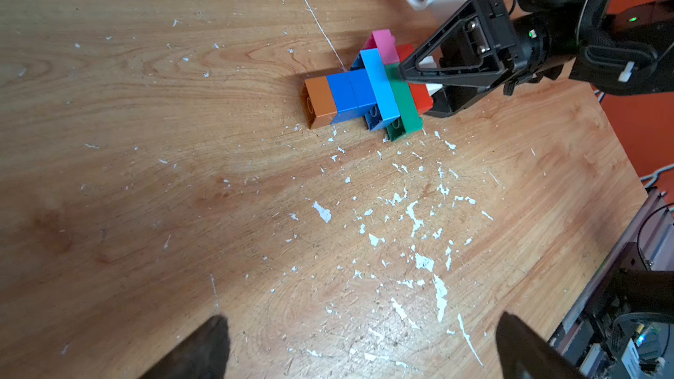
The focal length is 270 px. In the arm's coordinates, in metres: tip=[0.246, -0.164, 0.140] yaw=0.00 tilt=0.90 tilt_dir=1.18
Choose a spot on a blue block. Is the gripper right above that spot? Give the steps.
Blue block: pixel (369, 87)
Going straight down, the gripper lands at: (286, 301)
Error right in the image ≈ 0.054 m
Error up in the image ≈ 0.172 m
Image right, in the arm's axes = (cos(yaw), sin(yaw)) = (cos(0.00), sin(0.00)) = (1.000, 0.000)
Image up, in the arm's axes = (-sin(yaw), cos(yaw)) = (0.000, 1.000)
Move = error right * image right + error up * image up = 0.054 * (1.000, 0.000) + 0.172 * (0.000, 1.000) = (0.054, 0.172) m
Target = tip + move = (0.246, -0.164) + (0.054, 0.172) = (0.300, 0.008) m
Length of the move = sqrt(0.054^2 + 0.172^2) = 0.180 m
Lined up (within 0.02 m)? 0.180 >= 0.02, so no
